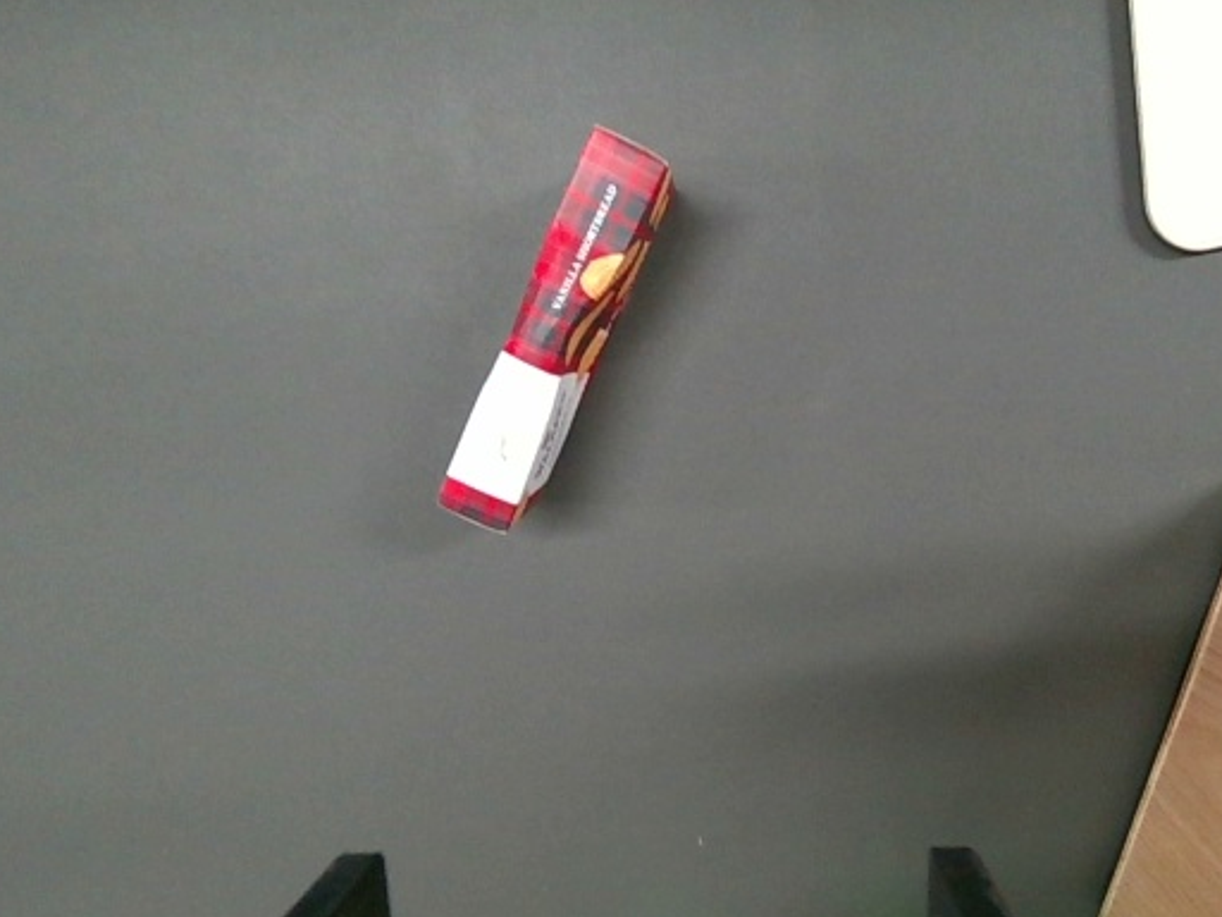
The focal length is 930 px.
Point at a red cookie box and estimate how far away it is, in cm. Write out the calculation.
Position in the image: (554, 328)
Edges: (475, 522), (640, 146)
Apparent size = √((640 - 475)² + (522 - 146)²) = 411 px
Physical size ≈ 21.2 cm
Depth = focal length × physical size / apparent size = 930 × 21.2 / 411 = 48.0 cm
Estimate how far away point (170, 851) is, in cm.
65.4
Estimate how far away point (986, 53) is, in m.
0.54
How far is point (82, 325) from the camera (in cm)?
56.1
